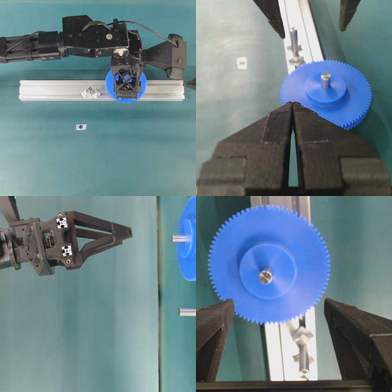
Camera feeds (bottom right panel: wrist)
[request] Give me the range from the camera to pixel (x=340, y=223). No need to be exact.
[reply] About 281 mm.
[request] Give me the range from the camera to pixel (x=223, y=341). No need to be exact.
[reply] About 145 mm.
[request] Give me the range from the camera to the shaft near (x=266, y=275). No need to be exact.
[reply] About 228 mm.
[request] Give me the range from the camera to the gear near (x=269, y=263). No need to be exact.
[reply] About 241 mm.
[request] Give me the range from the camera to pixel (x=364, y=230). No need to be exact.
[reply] About 283 mm.
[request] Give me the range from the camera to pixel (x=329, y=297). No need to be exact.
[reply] About 309 mm.
